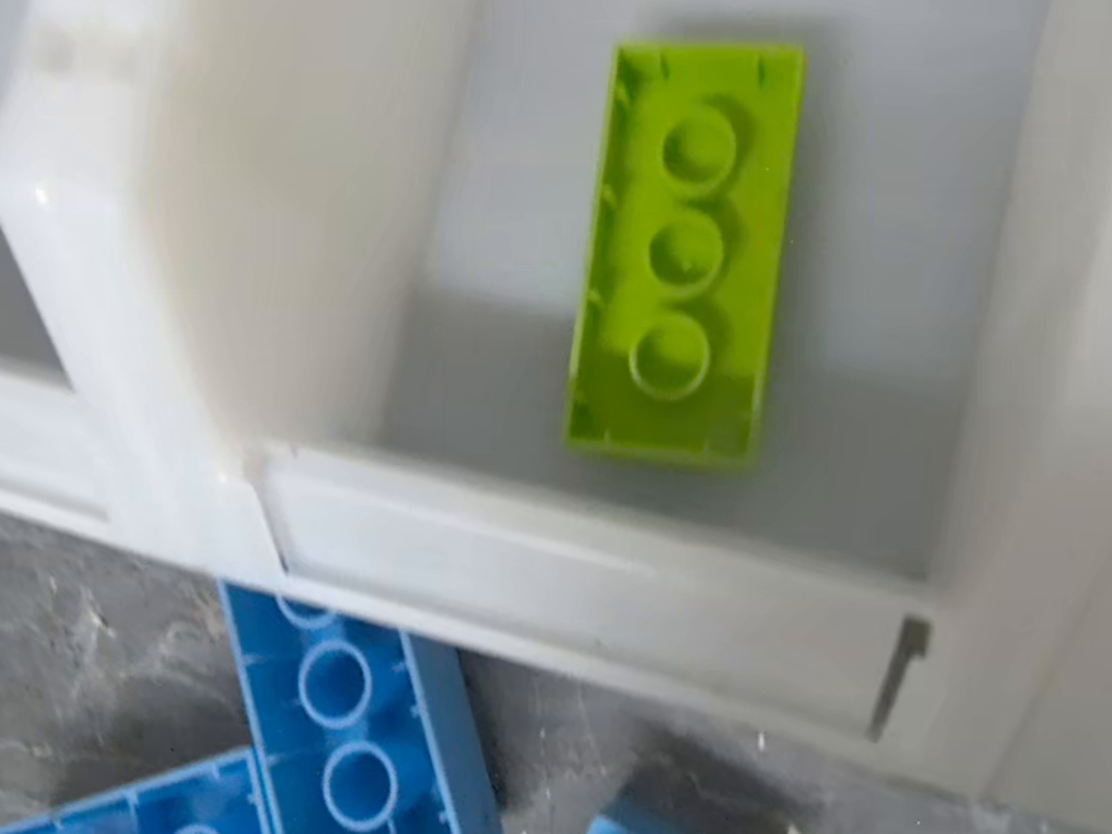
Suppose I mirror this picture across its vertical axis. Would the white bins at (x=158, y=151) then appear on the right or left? Right
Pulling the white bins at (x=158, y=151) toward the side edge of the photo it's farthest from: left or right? Right
